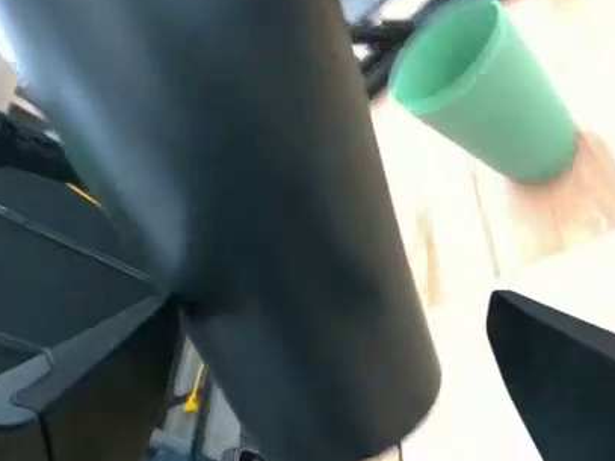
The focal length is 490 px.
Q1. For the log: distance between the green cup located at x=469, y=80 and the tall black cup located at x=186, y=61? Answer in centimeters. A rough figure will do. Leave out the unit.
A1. 24

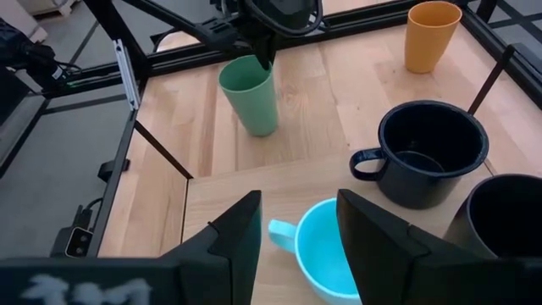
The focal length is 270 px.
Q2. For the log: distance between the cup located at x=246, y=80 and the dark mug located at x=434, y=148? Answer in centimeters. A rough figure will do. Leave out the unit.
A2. 30

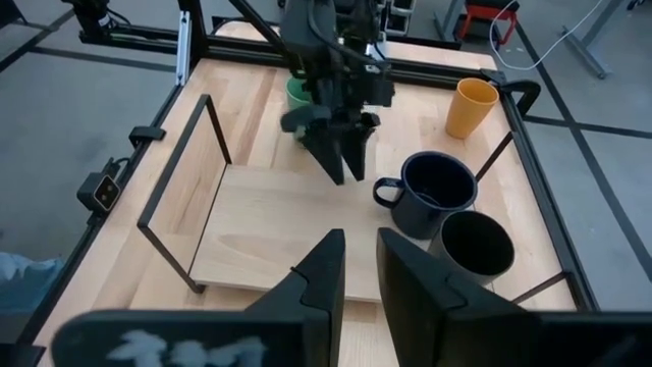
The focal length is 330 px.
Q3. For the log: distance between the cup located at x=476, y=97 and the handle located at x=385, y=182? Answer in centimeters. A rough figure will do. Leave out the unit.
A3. 34

